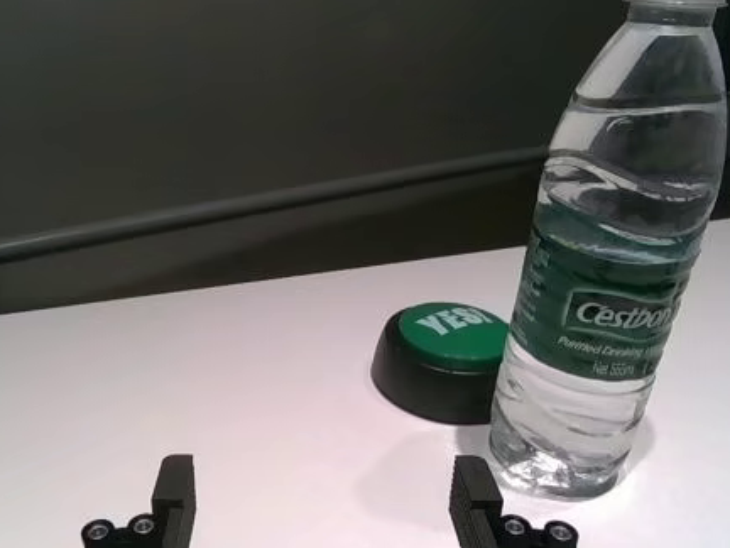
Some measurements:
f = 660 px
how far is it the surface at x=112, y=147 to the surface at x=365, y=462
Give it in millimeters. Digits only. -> 653
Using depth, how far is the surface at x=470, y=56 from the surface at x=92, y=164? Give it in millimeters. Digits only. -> 637
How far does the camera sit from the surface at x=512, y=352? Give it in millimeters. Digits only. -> 313
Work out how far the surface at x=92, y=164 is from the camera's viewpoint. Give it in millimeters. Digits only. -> 838
